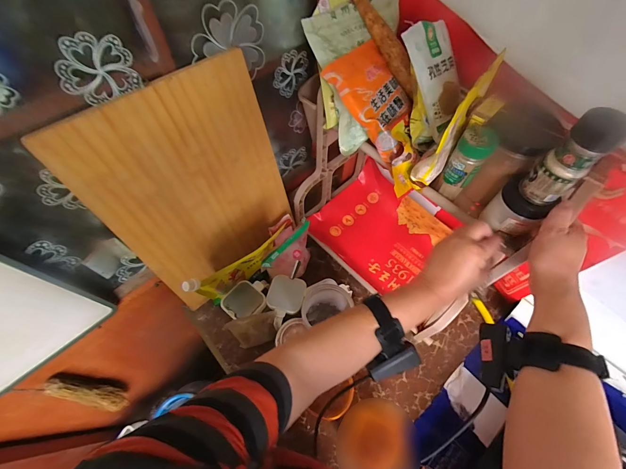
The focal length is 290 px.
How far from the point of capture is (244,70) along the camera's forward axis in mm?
476

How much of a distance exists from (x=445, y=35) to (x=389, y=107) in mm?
116

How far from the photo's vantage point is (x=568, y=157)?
30.8 cm

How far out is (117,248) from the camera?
0.568 meters

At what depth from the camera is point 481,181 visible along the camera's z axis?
42.7 cm

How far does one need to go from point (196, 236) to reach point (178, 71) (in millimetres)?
289

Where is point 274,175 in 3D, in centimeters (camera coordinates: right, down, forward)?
(-8.4, -12.7, 63.0)

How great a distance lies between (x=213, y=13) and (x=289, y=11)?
14.2cm

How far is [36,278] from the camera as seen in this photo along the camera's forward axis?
0.482m

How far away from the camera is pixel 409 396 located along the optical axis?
59.6 centimetres

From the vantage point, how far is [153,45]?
1.266 feet

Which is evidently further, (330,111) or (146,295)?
(146,295)

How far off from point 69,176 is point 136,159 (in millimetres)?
85

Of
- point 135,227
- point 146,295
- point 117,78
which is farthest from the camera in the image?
point 146,295

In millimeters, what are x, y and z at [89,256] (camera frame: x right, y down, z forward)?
(-414, 42, 541)

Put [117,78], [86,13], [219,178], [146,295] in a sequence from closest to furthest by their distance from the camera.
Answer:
1. [86,13]
2. [117,78]
3. [219,178]
4. [146,295]

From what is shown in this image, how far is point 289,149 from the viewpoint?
74.9cm

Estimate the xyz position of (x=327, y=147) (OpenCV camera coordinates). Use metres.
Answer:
(0.030, -0.180, 0.601)

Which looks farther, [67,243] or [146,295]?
[146,295]

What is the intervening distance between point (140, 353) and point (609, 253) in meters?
1.084

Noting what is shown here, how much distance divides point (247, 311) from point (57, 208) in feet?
1.161

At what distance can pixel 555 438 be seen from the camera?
0.776 ft

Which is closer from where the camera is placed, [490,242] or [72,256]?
[490,242]
